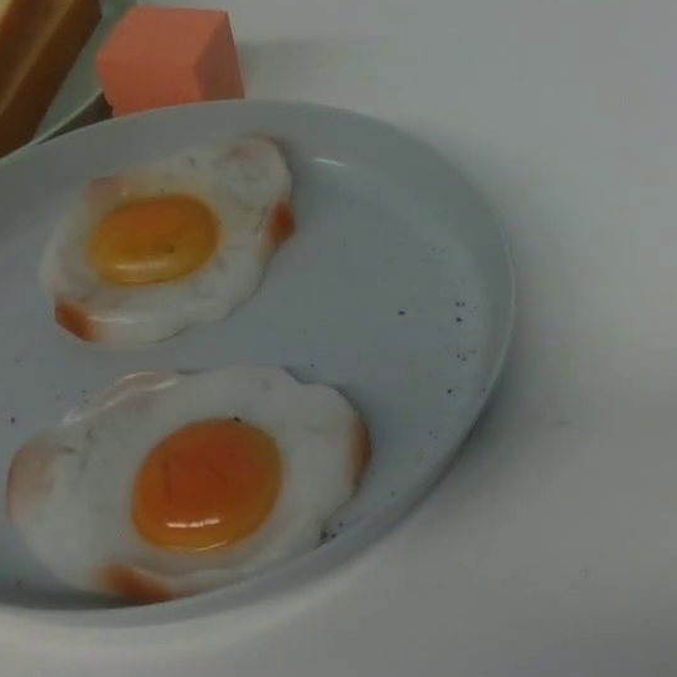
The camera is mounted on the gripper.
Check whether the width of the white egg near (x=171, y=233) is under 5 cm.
No
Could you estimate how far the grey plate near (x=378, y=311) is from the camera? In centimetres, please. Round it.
33
